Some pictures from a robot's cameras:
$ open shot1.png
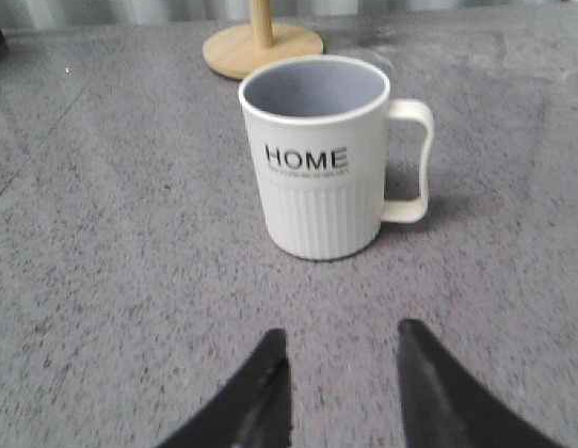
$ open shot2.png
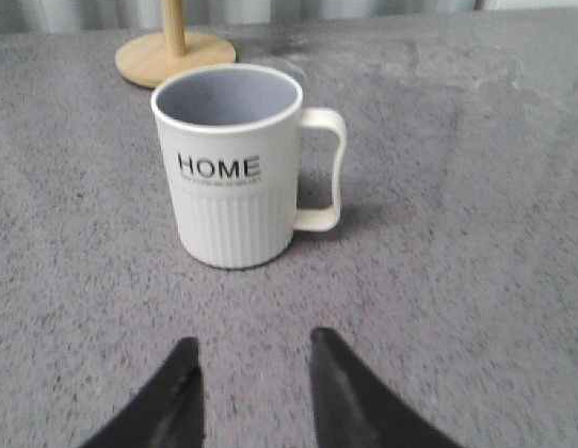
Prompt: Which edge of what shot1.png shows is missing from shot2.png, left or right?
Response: left

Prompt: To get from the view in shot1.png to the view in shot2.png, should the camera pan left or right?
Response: right

